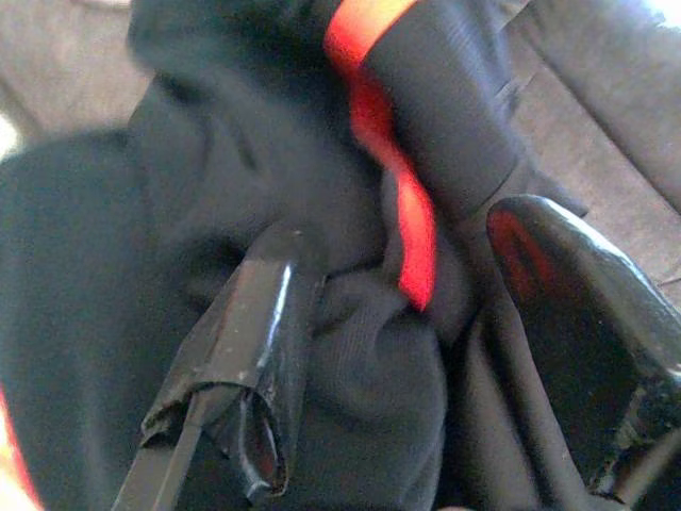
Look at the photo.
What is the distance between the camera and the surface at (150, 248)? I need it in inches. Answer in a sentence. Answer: The camera's distance to the surface at (150, 248) comes out to 4 inches.
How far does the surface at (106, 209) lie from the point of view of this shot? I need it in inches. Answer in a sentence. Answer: The z-distance from the camera to the surface at (106, 209) is 4 inches.
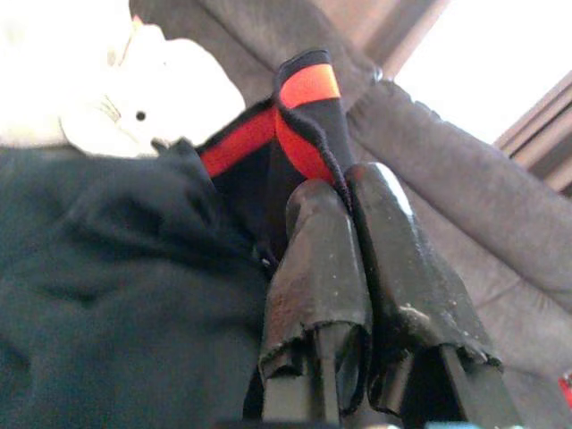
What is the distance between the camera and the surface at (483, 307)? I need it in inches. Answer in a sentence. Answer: The camera's distance to the surface at (483, 307) comes out to 36 inches.
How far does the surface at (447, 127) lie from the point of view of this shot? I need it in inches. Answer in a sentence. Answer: The z-distance from the camera to the surface at (447, 127) is 36 inches.
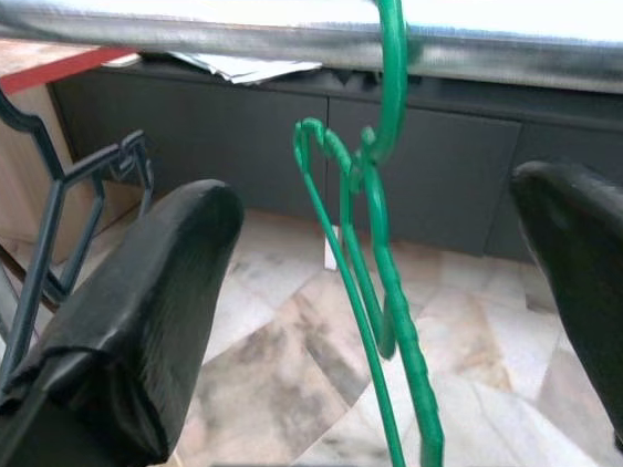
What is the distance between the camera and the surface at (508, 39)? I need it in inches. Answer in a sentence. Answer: The camera's distance to the surface at (508, 39) comes out to 4 inches.
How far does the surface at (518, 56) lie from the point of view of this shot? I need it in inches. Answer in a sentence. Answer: The z-distance from the camera to the surface at (518, 56) is 4 inches.
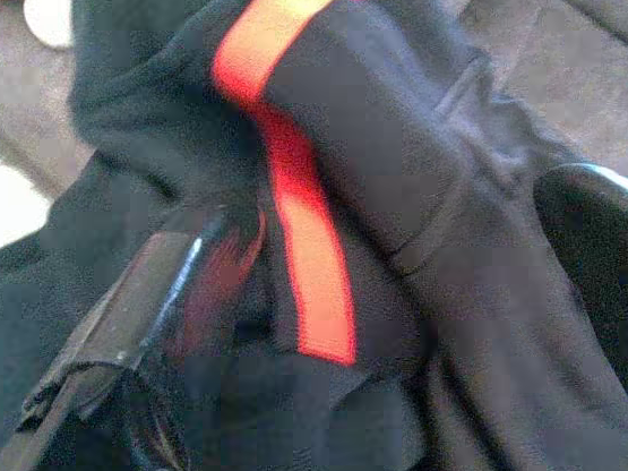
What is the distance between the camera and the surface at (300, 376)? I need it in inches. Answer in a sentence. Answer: The camera's distance to the surface at (300, 376) comes out to 4 inches.
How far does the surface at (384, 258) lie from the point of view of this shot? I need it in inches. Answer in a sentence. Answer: The z-distance from the camera to the surface at (384, 258) is 4 inches.
